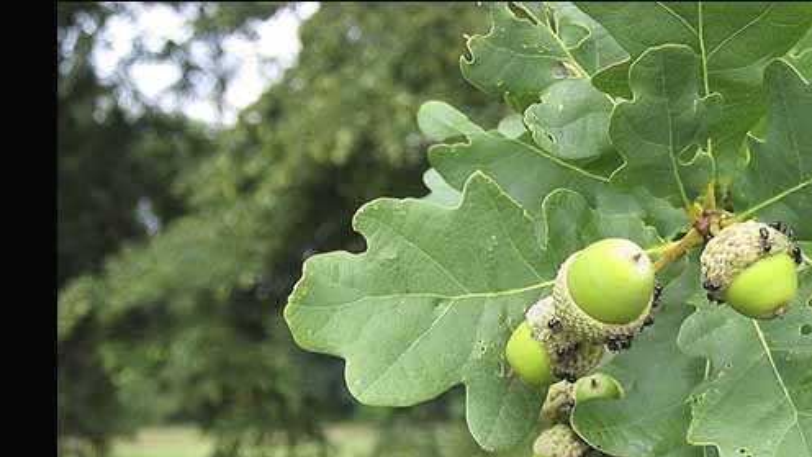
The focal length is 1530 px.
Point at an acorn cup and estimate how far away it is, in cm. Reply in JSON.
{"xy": [606, 294], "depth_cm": 24.6}
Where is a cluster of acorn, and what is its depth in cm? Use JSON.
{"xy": [618, 316], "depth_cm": 24.8}
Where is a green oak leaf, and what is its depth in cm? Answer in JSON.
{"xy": [442, 298], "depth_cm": 27.2}
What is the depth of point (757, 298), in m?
0.251
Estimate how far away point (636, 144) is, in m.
0.266
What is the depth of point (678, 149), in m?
0.267
